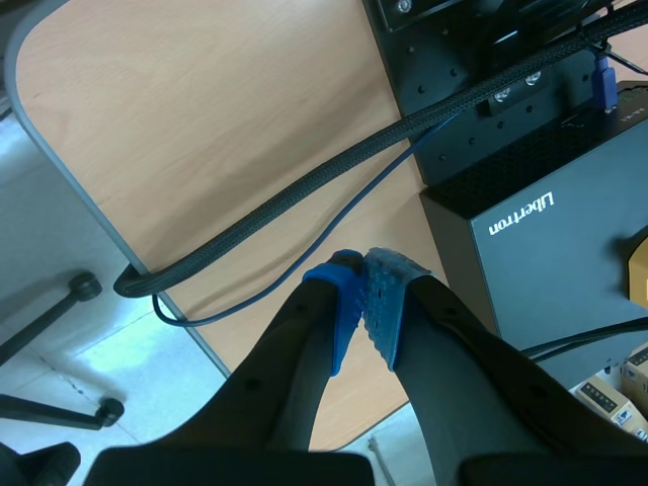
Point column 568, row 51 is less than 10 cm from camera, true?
No.
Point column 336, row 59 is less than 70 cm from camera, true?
Yes.
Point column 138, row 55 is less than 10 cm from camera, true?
No.
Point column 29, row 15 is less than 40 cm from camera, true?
Yes.
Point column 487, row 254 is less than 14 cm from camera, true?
No.
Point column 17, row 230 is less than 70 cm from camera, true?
No.
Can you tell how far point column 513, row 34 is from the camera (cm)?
30.3
